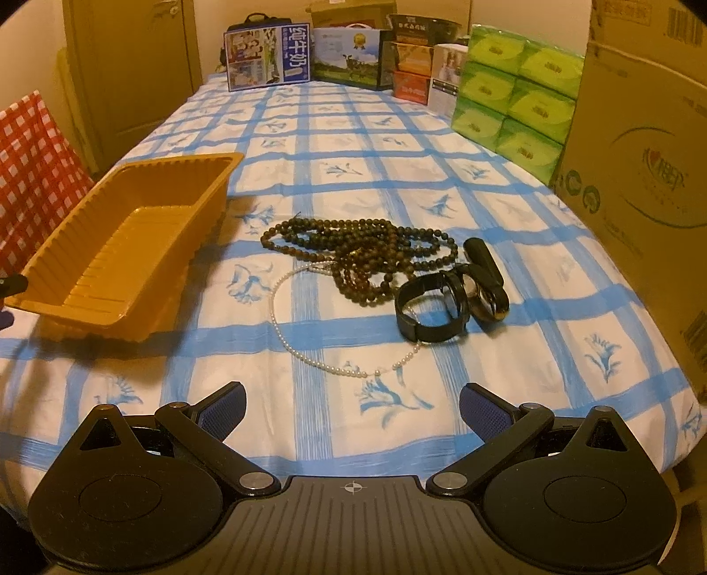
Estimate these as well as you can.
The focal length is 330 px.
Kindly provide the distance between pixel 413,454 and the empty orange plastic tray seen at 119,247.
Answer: I get 39.5 cm.
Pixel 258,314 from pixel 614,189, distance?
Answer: Straight line: 45.3 cm.
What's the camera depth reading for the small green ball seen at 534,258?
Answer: The camera can't see the small green ball from here.
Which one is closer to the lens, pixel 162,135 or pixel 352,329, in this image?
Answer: pixel 352,329
